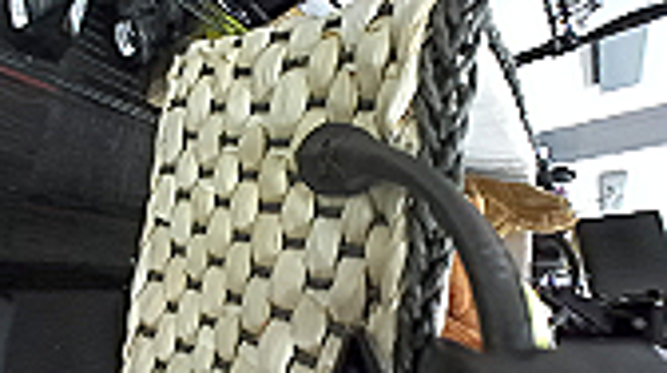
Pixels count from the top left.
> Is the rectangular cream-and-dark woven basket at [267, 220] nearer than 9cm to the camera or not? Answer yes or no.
No
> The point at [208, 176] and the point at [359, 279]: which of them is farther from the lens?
The point at [208, 176]
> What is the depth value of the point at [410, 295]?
Roughly 12.0cm
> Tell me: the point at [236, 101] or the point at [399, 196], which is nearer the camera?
The point at [399, 196]
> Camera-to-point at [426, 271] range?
Roughly 12.0cm
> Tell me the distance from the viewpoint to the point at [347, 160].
Roughly 12.9cm
